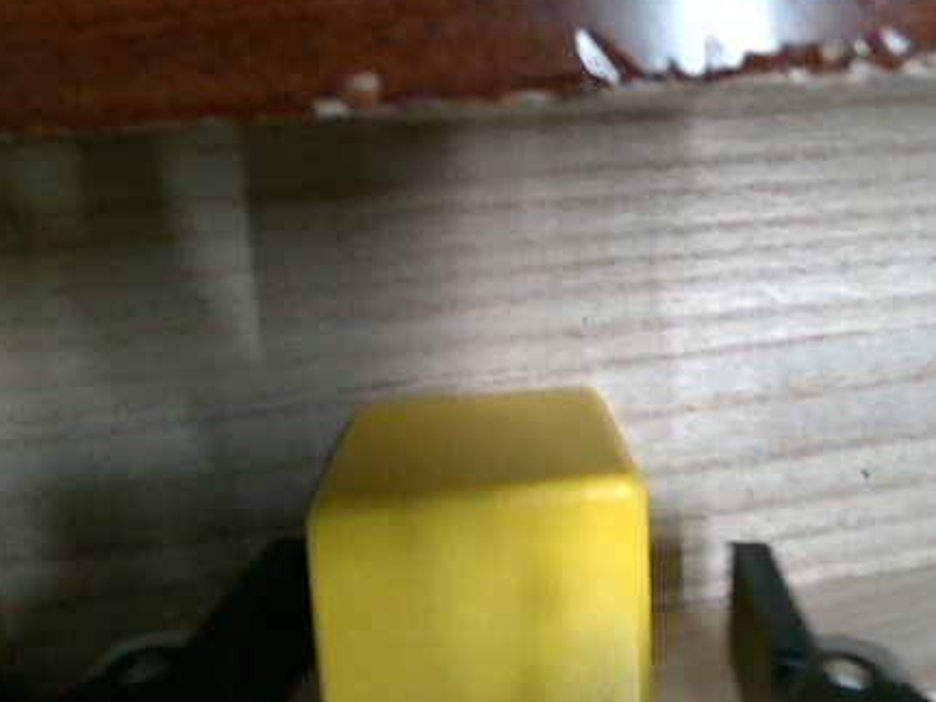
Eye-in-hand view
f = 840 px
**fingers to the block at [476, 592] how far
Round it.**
Around 4 cm, I'd say.

